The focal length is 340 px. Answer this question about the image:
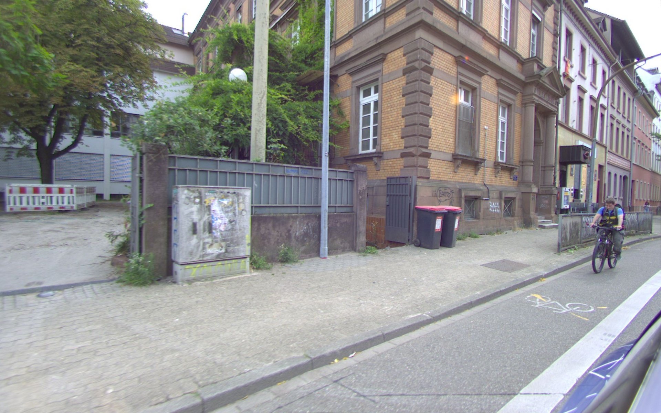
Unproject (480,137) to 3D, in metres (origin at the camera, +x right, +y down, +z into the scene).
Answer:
(5.35, -2.19, 11.87)

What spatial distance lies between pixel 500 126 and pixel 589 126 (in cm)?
1197

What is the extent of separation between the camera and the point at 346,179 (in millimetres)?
7697

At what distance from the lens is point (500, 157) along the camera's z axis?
12.9 m

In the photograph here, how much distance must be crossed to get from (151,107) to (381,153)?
686cm

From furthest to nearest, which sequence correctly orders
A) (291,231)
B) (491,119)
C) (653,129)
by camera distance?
1. (653,129)
2. (491,119)
3. (291,231)

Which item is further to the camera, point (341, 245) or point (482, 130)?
point (482, 130)

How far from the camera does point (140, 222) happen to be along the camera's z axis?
5.00 m

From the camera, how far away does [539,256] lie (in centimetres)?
851

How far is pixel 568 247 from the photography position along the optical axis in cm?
967

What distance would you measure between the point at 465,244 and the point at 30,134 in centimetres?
2106

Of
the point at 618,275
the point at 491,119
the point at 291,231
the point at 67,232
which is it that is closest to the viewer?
the point at 291,231

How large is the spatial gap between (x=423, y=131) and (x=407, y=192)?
1770 mm

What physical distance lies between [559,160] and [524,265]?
42.2 feet

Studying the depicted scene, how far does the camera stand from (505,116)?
13554mm

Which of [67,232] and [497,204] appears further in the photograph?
[497,204]

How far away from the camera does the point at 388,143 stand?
34.7 ft

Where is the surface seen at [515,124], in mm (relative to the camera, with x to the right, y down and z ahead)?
(7610, -3019, 13736)

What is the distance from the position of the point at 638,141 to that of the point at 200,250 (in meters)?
42.0

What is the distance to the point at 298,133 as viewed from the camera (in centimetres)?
1144

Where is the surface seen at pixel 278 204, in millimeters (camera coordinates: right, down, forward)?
(-911, 32, 6538)

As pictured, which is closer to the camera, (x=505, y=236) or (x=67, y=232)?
(x=67, y=232)

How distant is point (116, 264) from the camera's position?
5.53 m
